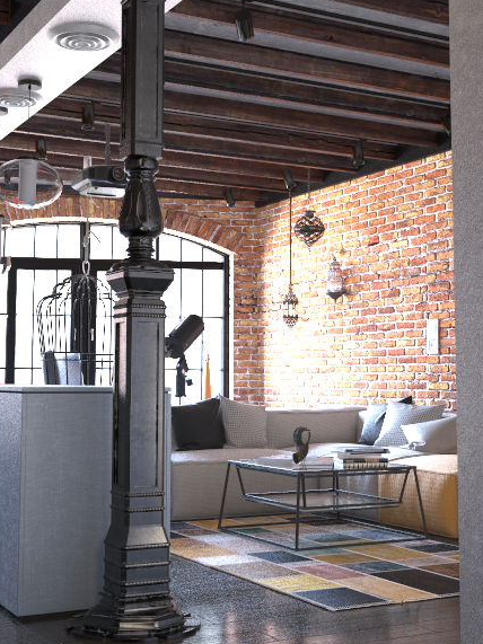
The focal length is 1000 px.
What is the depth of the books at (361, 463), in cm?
546.5
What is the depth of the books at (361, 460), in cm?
546.8
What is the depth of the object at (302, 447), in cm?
521.3
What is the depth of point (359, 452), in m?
5.47
